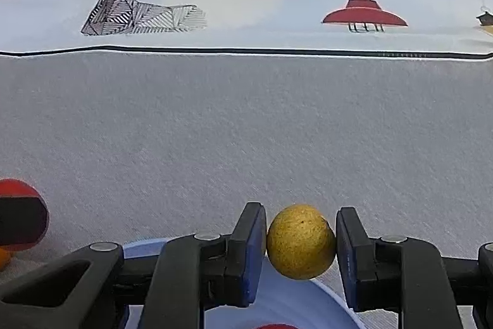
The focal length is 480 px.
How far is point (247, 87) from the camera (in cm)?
37.9
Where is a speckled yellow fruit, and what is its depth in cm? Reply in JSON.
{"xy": [300, 239], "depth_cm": 13.7}
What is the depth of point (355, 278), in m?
0.101
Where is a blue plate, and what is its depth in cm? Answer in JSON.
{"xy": [307, 305], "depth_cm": 23.4}
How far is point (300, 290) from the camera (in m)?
0.237
